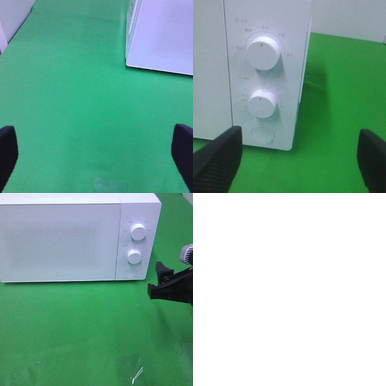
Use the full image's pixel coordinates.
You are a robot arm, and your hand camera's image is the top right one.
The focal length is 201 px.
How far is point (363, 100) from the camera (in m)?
0.52
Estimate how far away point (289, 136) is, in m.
0.31
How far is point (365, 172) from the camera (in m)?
0.11
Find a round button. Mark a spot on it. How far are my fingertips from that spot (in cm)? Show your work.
Where the fingertips would meet: at (302, 141), depth ~ 12.0 cm
Round button: at (263, 134), depth ~ 30.7 cm
Forward = object depth - fingertip depth = 30.7 - 12.0 = 18.7 cm
Right of the fingertips ~ -6.0 cm
Down from the fingertips ~ 3.8 cm
Distance = sqrt(forward**2 + right**2 + down**2) = sqrt(18.7**2 + (-6.0)**2 + 3.8**2) = 20.0 cm
